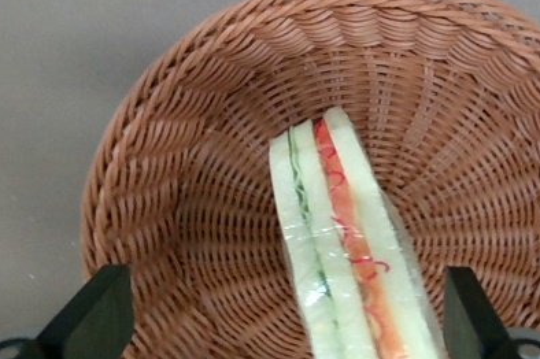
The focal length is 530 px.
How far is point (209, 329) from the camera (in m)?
0.33
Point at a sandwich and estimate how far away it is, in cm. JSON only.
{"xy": [347, 289], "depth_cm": 23.1}
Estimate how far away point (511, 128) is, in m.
0.30
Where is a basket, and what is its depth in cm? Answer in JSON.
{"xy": [506, 125], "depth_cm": 30.2}
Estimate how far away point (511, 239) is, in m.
0.31
